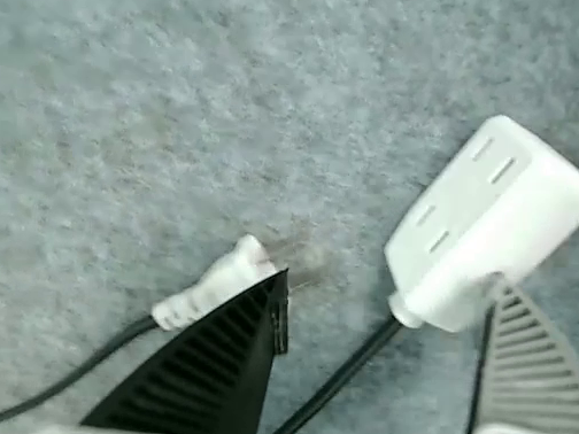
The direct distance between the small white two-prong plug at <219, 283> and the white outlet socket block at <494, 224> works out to 75 mm.
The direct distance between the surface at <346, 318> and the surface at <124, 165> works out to 78 mm.
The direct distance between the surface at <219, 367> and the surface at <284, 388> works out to 79 mm.
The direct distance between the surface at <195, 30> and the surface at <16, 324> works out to 111 mm.
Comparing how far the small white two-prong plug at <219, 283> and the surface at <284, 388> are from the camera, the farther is the surface at <284, 388>.
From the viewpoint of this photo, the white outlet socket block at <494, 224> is 113 mm away.
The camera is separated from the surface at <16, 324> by 170 mm.
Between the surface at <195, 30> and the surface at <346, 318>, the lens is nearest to the surface at <195, 30>.
